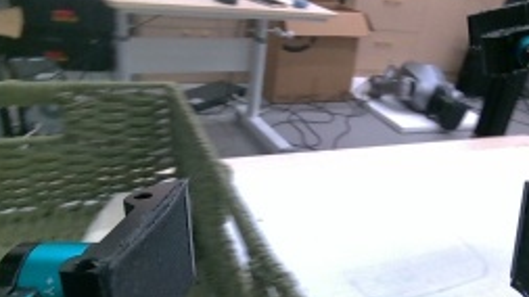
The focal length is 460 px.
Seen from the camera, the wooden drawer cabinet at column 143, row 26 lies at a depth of 2.308 m.
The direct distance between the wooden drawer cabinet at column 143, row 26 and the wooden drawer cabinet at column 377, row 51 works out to 1.546 m.
